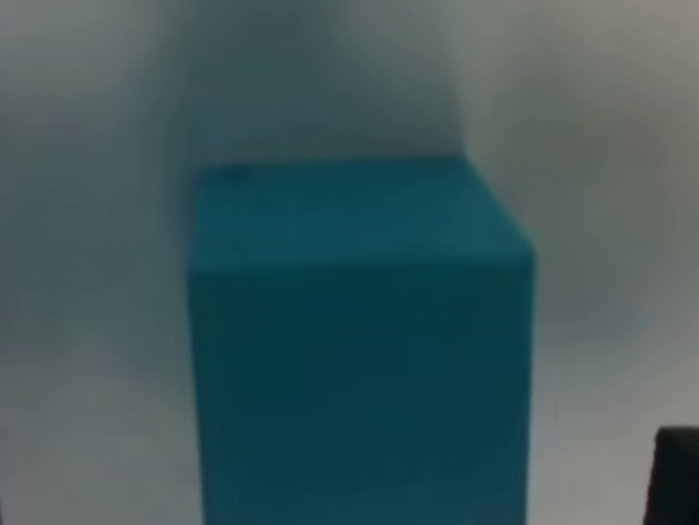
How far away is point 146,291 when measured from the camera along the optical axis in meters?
0.176

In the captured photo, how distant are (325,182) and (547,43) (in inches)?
1.71

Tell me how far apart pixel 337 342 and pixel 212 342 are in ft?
0.052

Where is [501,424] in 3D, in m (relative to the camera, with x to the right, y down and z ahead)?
(0.020, 0.021, 0.134)

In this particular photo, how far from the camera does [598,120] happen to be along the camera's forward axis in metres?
0.170

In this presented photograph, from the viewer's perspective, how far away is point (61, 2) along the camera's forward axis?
158mm

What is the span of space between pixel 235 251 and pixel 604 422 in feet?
0.299

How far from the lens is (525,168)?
0.564 feet

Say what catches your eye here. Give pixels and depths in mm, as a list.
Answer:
- blue cube [358,351]: 129 mm

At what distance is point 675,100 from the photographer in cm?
16.9

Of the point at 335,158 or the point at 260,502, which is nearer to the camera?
the point at 260,502

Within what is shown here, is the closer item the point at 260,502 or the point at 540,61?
the point at 260,502

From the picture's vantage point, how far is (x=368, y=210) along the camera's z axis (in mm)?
146

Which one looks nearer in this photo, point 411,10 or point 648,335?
point 411,10

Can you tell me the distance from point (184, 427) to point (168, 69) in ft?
0.218

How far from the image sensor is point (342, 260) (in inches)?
4.95

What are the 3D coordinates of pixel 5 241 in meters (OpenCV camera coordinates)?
(-0.060, -0.004, 0.171)

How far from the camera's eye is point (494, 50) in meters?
0.165
